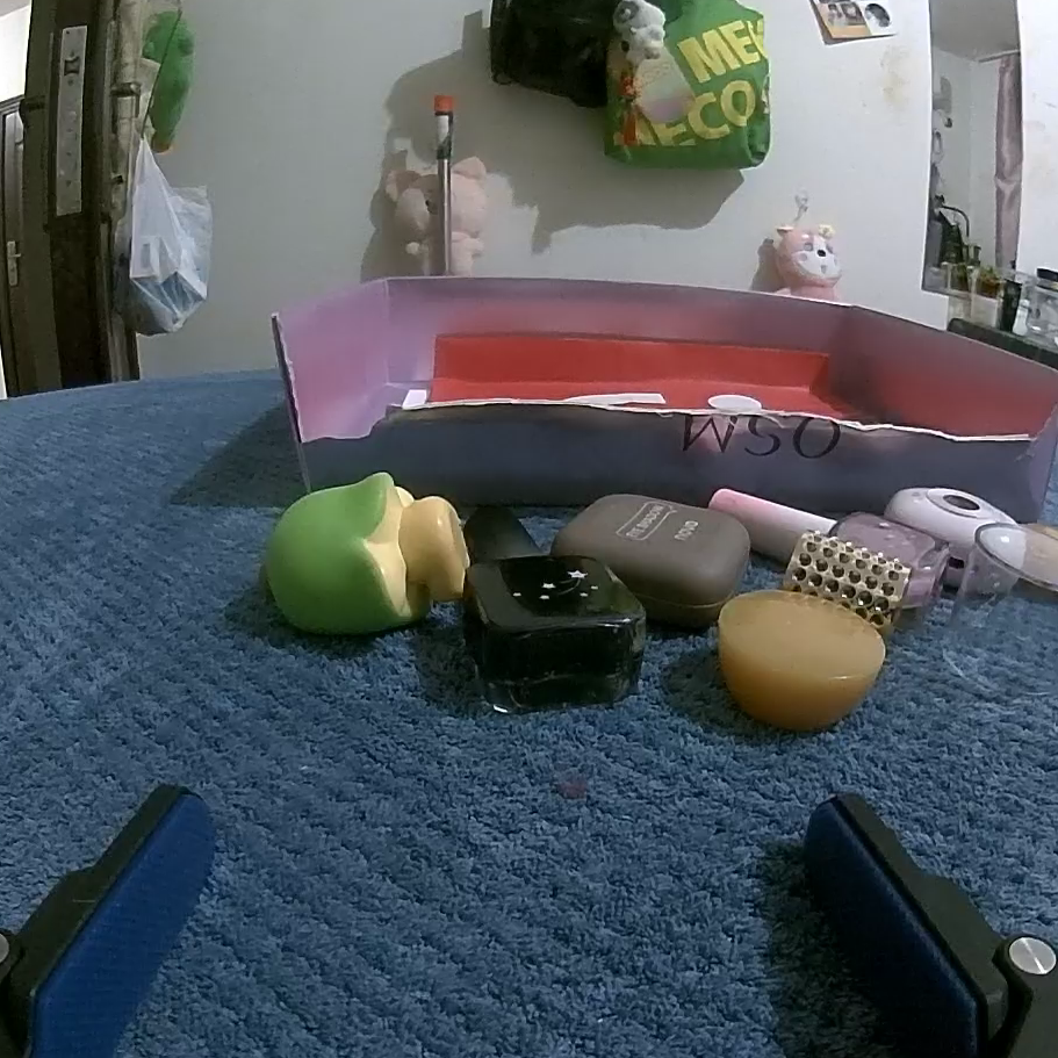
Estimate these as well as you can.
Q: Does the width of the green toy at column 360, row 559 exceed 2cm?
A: yep
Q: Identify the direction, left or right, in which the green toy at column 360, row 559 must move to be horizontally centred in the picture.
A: right
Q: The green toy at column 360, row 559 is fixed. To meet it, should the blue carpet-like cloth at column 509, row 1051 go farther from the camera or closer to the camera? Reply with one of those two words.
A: farther
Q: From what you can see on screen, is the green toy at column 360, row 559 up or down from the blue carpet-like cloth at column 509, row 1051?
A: up
